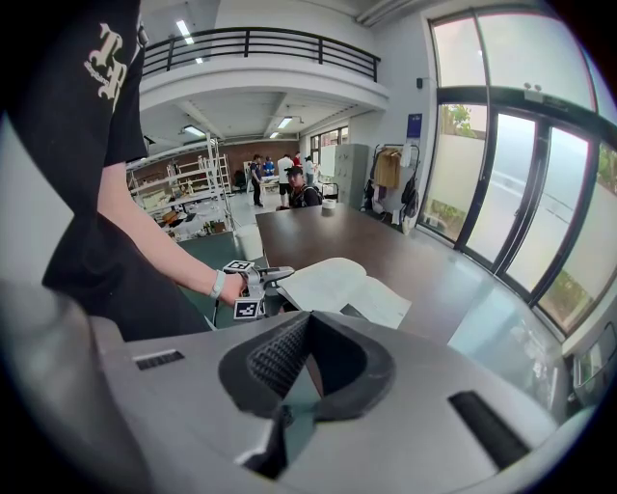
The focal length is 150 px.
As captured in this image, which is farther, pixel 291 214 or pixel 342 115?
pixel 342 115

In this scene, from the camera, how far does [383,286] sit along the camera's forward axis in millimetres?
439

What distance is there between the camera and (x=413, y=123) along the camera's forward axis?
1859 millimetres

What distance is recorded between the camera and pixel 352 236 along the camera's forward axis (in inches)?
30.90

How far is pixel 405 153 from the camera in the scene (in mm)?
2013

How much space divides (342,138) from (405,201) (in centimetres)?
349.0

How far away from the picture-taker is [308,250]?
0.671 meters

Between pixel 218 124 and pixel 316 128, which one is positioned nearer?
pixel 218 124

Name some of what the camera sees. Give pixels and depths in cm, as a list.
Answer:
- book (337,287): 43.6 cm

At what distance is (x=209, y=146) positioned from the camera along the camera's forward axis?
66.56 inches

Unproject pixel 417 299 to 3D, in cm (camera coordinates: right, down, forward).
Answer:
(36.3, 20.1, 41.2)

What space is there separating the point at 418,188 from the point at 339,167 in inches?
83.90

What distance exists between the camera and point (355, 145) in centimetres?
291.8

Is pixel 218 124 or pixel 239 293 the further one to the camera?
pixel 218 124

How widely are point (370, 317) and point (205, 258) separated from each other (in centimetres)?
224.2

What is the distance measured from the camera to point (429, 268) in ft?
1.775

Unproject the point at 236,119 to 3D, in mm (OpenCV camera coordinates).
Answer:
(-2245, -3653, 3327)

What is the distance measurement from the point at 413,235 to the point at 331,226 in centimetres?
232.3
